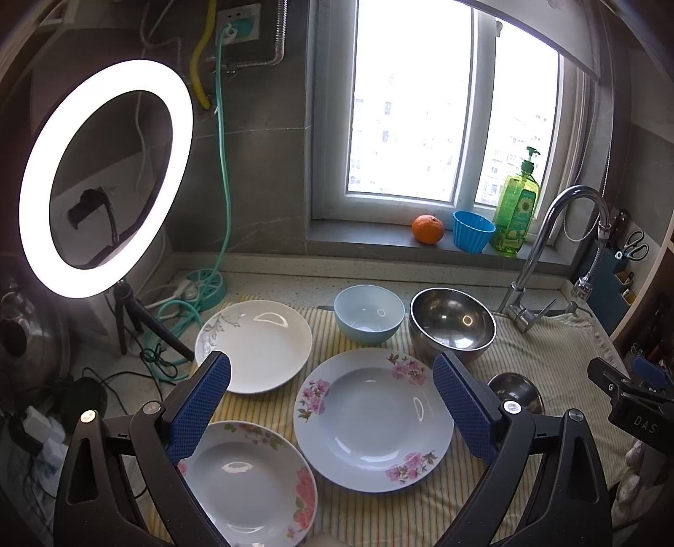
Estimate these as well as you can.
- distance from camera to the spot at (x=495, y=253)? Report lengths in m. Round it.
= 0.56
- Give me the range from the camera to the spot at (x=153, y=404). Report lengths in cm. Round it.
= 6
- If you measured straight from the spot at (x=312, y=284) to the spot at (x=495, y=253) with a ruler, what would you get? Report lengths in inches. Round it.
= 18
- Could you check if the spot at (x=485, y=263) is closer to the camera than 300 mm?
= no
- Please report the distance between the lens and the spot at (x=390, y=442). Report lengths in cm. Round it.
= 27
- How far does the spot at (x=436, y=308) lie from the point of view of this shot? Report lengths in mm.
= 411
